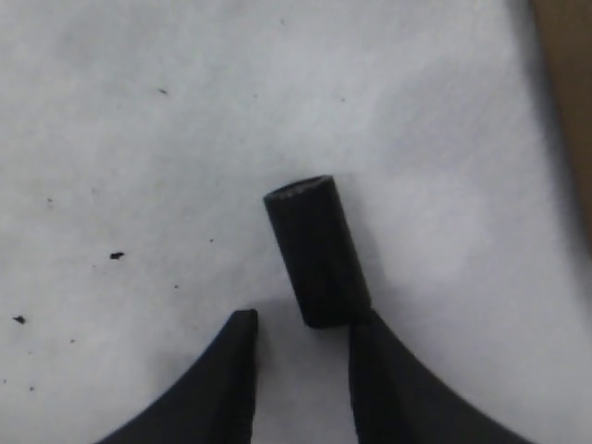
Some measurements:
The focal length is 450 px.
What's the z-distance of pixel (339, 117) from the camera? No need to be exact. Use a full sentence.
The distance from the camera to pixel (339, 117) is 11 centimetres.
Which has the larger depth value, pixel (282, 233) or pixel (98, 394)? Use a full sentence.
Comparing how far pixel (282, 233) and pixel (98, 394) are from the camera, the farther is pixel (98, 394).
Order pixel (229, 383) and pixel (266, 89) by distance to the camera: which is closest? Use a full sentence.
Depth-wise, of pixel (229, 383) and pixel (266, 89), the nearer is pixel (229, 383).
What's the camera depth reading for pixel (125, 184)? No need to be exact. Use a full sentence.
Looking through the camera, pixel (125, 184) is about 12 centimetres away.
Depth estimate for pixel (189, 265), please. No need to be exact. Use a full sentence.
The camera is separated from pixel (189, 265) by 12 centimetres.
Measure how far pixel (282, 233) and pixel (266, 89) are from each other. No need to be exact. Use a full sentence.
The distance separating pixel (282, 233) and pixel (266, 89) is roughly 4 centimetres.
